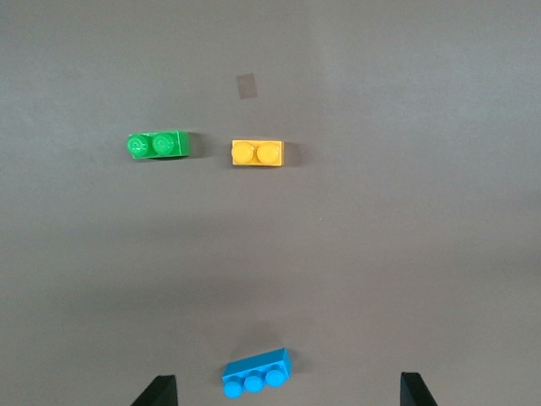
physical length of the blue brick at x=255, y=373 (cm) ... 10
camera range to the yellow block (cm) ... 47
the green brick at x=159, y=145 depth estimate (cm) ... 46
